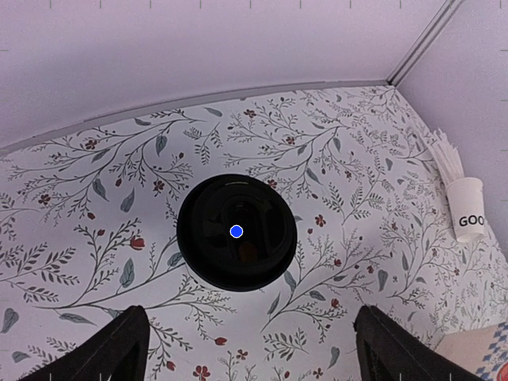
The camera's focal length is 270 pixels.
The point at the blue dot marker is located 9 centimeters from the end effector's fingertips.
